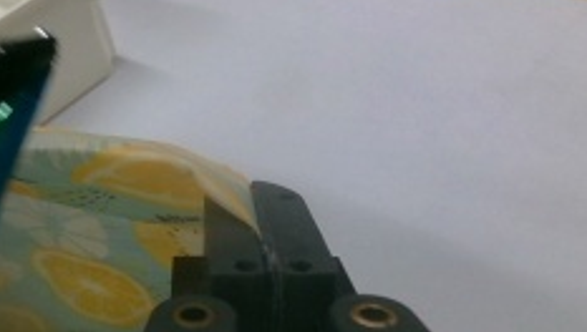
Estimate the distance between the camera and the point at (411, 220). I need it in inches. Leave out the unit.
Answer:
10
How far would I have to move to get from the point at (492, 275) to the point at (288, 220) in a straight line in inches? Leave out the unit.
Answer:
6
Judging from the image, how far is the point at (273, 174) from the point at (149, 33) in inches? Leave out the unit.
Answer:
7
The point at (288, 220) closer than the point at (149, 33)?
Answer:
yes
